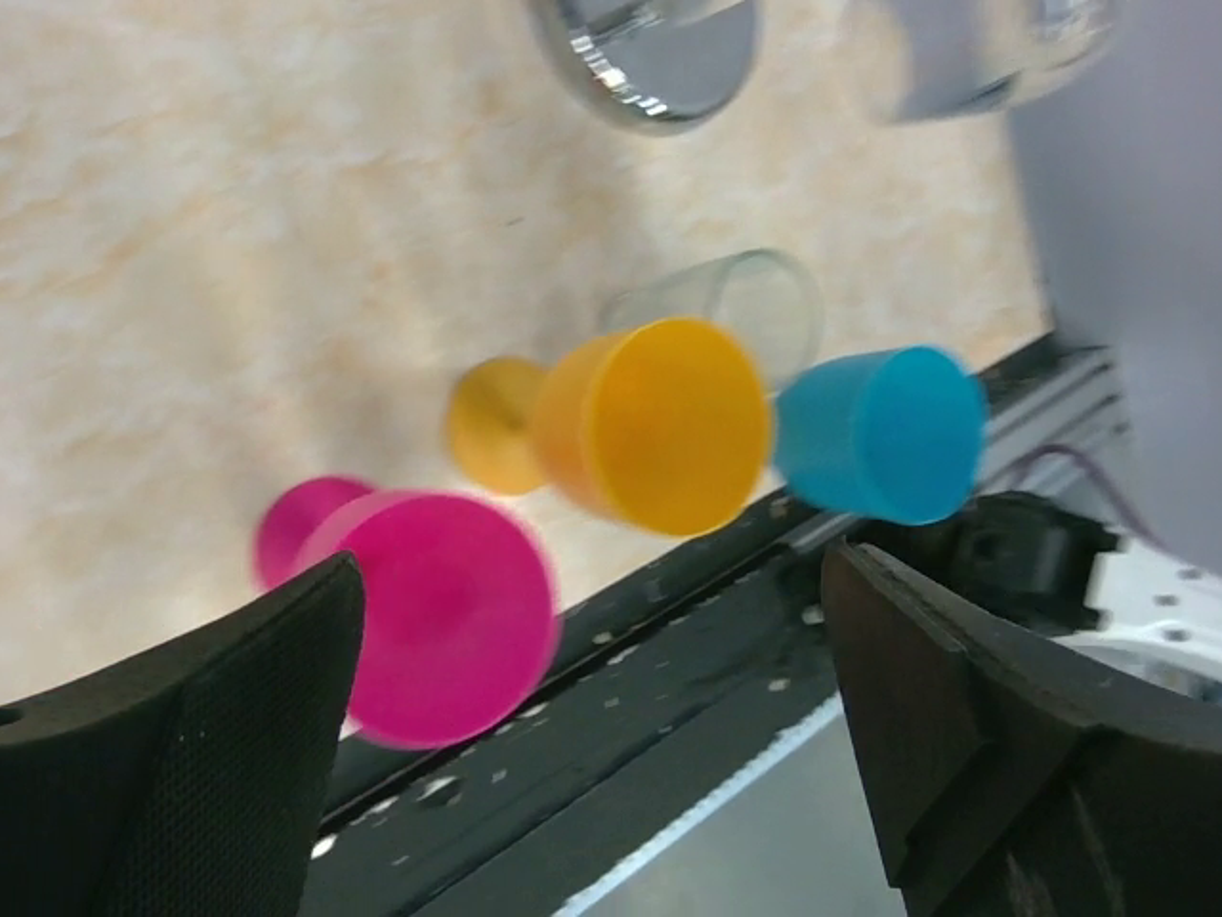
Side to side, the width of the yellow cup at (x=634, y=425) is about 6.8 centimetres.
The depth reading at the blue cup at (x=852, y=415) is 35.4 centimetres.
